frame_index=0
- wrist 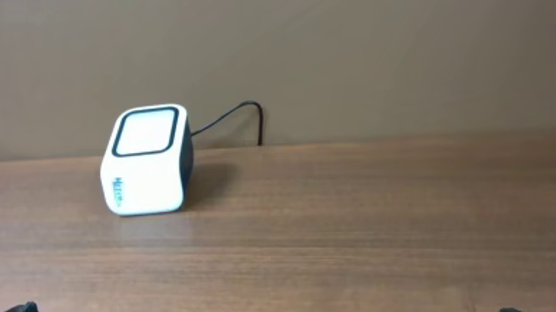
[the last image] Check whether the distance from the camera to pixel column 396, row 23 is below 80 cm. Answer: yes
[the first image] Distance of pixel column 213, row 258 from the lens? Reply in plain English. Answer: The picture puts pixel column 213, row 258 at a depth of 42.6 cm.
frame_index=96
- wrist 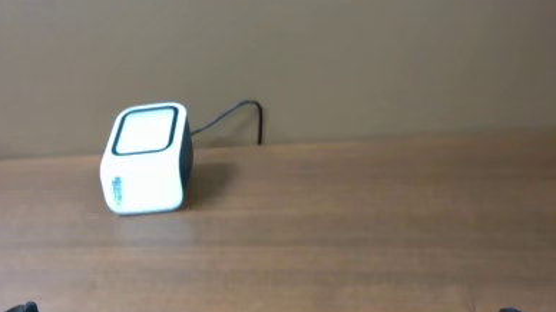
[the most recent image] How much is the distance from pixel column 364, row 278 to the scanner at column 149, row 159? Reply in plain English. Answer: Pixel column 364, row 278 and the scanner at column 149, row 159 sit about 25.6 cm from each other.
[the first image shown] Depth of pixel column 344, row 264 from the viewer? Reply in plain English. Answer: Pixel column 344, row 264 sits 39.6 cm from the camera.
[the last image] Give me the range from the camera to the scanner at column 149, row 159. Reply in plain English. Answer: Looking through the camera, the scanner at column 149, row 159 is about 49.4 cm away.
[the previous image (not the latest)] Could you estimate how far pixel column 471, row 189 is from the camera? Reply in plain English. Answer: The camera is separated from pixel column 471, row 189 by 47.9 cm.
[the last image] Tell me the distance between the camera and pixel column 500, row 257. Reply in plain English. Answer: Pixel column 500, row 257 has a depth from the camera of 38.0 cm.
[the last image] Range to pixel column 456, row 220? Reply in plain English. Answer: In camera coordinates, pixel column 456, row 220 has a depth of 43.4 cm.
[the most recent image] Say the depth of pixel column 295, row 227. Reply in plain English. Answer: Along the camera's viewing axis, pixel column 295, row 227 is 45.5 cm out.
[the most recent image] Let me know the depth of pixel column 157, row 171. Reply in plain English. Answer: The estimated depth of pixel column 157, row 171 from the camera is 48.9 cm.
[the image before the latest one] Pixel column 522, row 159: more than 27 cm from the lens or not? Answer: yes
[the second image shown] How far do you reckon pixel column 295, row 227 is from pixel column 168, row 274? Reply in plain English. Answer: A string stretched from pixel column 295, row 227 to pixel column 168, row 274 would measure 12.8 cm.
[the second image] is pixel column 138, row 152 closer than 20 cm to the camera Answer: no
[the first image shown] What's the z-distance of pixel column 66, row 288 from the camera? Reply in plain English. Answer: The distance from the camera to pixel column 66, row 288 is 41.0 cm.
